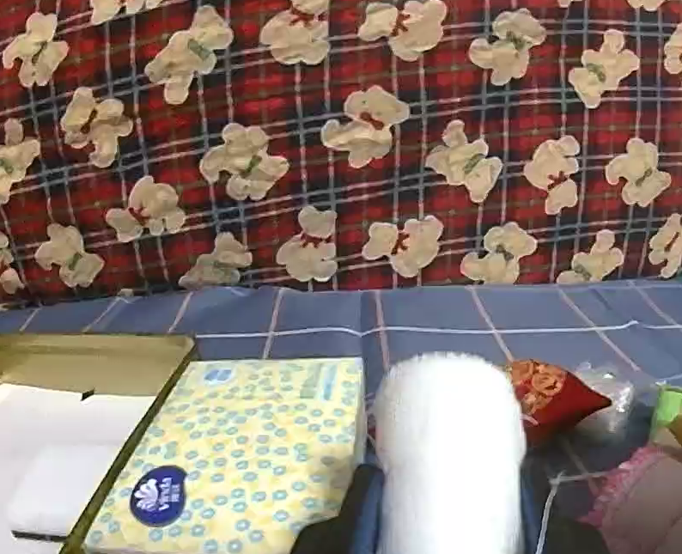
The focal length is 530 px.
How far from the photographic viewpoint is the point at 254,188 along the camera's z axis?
466mm

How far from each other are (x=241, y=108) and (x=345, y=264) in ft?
0.588

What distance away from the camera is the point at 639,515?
15.1 centimetres

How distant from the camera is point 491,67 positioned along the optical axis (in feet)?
1.435

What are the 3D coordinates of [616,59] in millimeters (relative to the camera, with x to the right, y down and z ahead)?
(256, -226, 436)

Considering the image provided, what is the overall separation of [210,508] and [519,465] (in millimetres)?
105

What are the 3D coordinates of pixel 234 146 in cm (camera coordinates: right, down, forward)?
(-9.6, -11.5, 44.8)

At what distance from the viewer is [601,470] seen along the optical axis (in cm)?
23.2

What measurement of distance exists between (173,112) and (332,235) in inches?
7.44

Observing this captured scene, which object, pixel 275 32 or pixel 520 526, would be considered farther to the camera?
pixel 275 32

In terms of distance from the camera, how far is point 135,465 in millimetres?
182

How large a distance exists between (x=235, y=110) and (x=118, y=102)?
0.110 m

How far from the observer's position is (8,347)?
1.046 ft

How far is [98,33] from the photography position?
395mm

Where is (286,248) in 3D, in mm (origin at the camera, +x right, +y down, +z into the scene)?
(-52, -27, 497)

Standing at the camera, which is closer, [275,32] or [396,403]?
[396,403]

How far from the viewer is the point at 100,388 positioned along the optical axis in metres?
0.317

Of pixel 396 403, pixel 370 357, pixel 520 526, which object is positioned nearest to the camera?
pixel 520 526

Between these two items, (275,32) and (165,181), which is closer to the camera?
(275,32)

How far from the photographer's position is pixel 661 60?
0.429 meters

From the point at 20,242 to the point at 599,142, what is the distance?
59.0cm

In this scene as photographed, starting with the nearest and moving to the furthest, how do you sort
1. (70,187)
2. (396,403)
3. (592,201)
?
(396,403), (70,187), (592,201)

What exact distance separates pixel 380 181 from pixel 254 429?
319 mm
